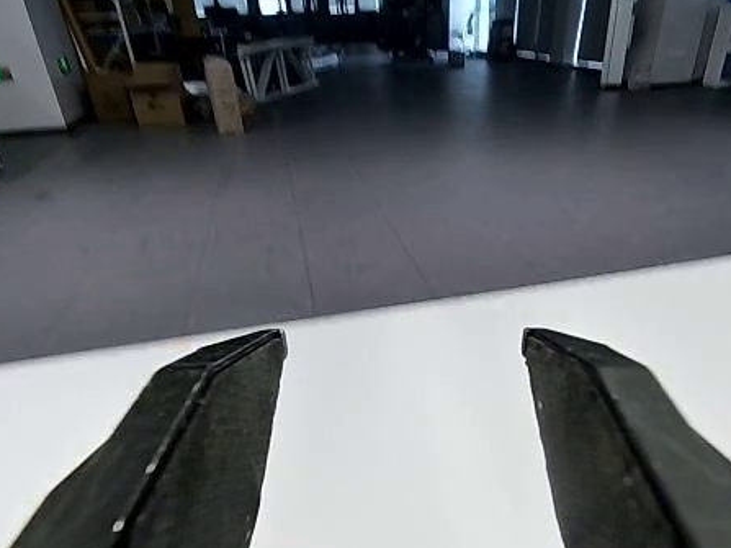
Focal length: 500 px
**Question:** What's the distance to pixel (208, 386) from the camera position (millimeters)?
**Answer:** Approximately 71 mm.

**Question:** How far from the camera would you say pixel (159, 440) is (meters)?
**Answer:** The camera is 0.062 m from pixel (159, 440).

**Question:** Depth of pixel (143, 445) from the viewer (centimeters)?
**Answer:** It's about 6.2 cm away.

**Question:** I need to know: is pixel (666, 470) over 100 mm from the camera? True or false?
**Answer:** False.

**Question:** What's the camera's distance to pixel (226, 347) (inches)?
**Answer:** Around 3.4 in.

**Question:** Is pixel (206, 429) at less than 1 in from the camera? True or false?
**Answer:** False.

